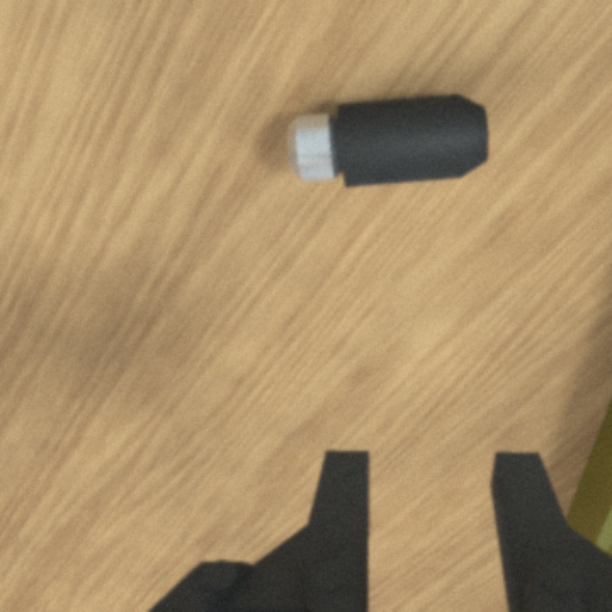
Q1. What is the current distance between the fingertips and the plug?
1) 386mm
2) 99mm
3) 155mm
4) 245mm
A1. 2)

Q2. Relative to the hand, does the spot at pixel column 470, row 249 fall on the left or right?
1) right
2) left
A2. 1)

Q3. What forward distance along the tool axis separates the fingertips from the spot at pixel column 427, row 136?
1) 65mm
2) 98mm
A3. 2)

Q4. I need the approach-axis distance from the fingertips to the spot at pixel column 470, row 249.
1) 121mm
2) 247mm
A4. 1)

